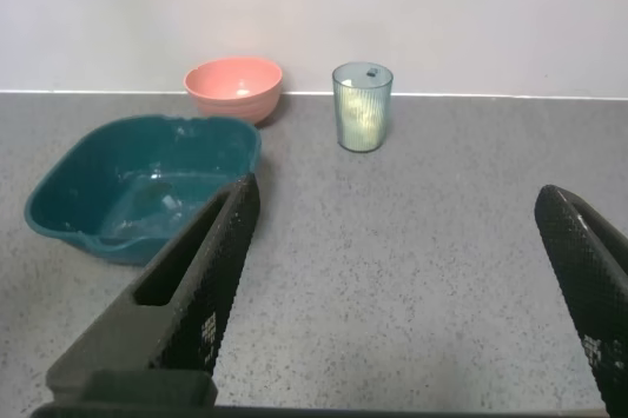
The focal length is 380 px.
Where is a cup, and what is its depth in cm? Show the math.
Location: (362, 106)
Edges: (362, 62), (362, 152)
Span in pixels = 152 - 62 = 90 px
Actual span ≈ 13.2 cm
Depth = focal length · actual span / span in pixels = 380 · 13.2 / 90 = 55.7 cm
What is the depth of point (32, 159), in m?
0.542
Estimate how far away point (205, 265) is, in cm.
8.3
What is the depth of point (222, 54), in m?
0.650
